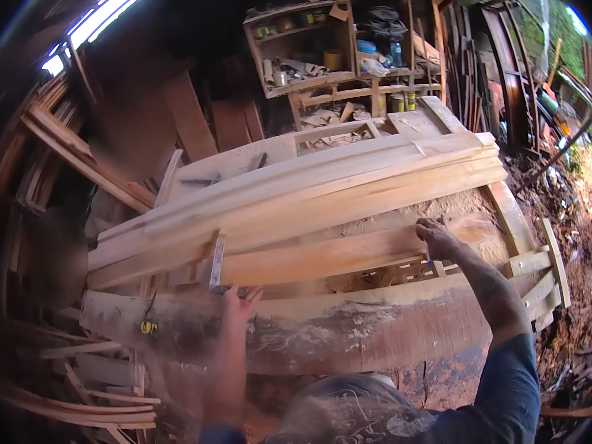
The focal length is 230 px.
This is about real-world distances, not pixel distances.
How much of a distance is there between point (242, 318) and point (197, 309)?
0.798 ft

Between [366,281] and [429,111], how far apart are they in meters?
0.933

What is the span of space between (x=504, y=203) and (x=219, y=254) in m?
1.051

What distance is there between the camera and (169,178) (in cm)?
112.9

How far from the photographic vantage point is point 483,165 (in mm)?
636

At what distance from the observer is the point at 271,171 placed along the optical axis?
705 millimetres

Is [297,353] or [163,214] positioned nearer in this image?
[297,353]

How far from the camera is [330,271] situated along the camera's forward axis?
2.166 ft

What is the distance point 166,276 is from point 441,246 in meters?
1.009

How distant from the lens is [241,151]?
1119 millimetres

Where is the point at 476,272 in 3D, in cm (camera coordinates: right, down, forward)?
(37.8, 10.3, 35.7)

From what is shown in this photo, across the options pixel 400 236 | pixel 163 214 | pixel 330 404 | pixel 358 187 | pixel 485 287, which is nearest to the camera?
pixel 330 404

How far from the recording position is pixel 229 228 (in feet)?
2.375

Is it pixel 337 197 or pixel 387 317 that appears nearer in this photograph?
pixel 387 317

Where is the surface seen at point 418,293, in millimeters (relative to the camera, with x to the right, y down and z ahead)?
(337, 195, 539)

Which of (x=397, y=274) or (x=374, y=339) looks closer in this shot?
(x=374, y=339)

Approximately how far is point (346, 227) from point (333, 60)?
1394mm

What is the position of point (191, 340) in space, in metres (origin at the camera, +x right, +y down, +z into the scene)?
(-0.327, 0.363, 0.581)

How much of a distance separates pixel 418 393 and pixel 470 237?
1.112m

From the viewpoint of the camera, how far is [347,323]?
0.542m

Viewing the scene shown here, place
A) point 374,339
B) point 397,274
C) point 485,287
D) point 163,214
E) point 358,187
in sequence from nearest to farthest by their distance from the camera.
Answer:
point 485,287
point 374,339
point 358,187
point 163,214
point 397,274

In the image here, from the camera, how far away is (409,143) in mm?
643

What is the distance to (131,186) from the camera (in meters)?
1.927
